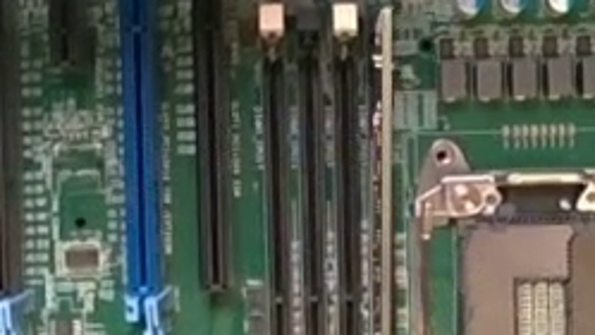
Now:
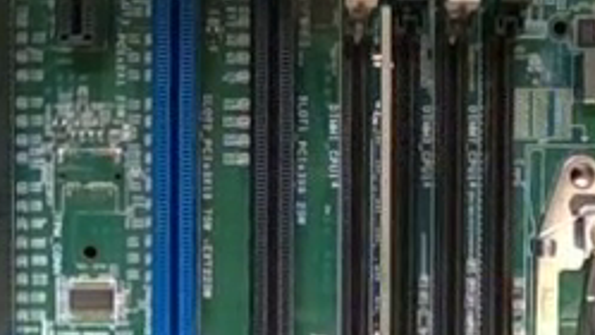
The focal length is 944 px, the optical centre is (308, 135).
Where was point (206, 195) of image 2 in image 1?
[165, 177]
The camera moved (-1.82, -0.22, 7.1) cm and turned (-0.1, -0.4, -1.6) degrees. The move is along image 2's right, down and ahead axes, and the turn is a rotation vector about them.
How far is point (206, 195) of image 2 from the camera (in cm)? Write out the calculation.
Same point in image 1: (165, 177)
Lens distortion: small
With the camera's turn undone = (165, 177) rotated by (0.1, 0.4, 1.6) degrees = (171, 171)
Parallax in x = 171 - 206 = -35 px
Pixels from centre = 171 - 308 = -137 px
Depth = (focal length · move right - pixels from centre · move ahead) / parallax = (944 · (-1.82) - (-137) · 7.1) / (-35) = (-1718.08 - (-972.7)) / (-35) = -745.38 / (-35) = 21.3 cm
